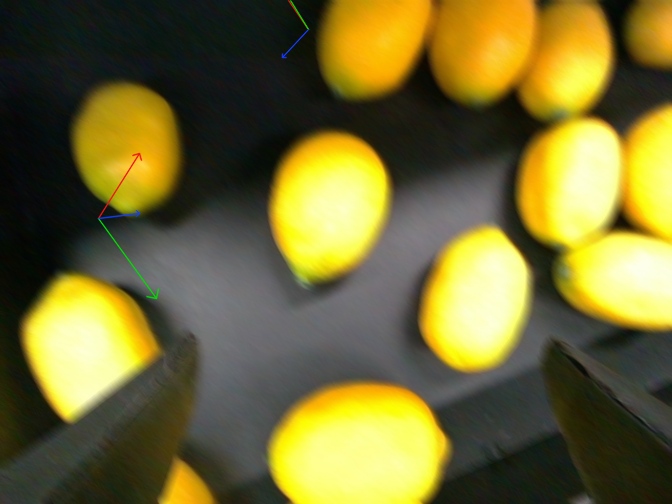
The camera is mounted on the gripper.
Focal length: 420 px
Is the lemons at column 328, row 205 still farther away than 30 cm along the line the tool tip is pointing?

No.

